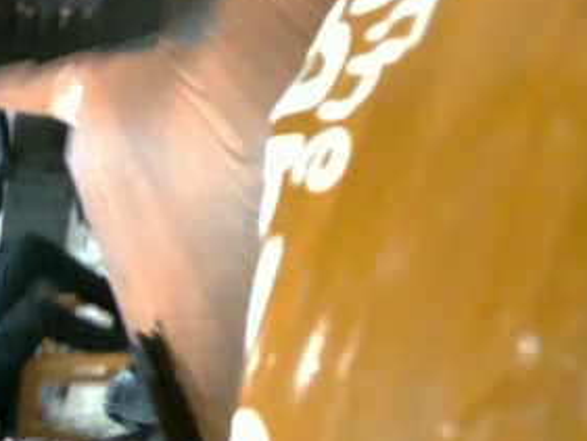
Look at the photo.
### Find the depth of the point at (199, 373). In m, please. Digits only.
0.507

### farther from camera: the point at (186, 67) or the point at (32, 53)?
point at (186, 67)

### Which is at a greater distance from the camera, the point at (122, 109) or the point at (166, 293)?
point at (122, 109)

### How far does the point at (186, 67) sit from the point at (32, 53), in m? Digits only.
0.398

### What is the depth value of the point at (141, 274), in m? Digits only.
0.633

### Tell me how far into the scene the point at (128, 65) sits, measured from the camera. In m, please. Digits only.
0.690

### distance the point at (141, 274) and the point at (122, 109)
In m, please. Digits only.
0.178

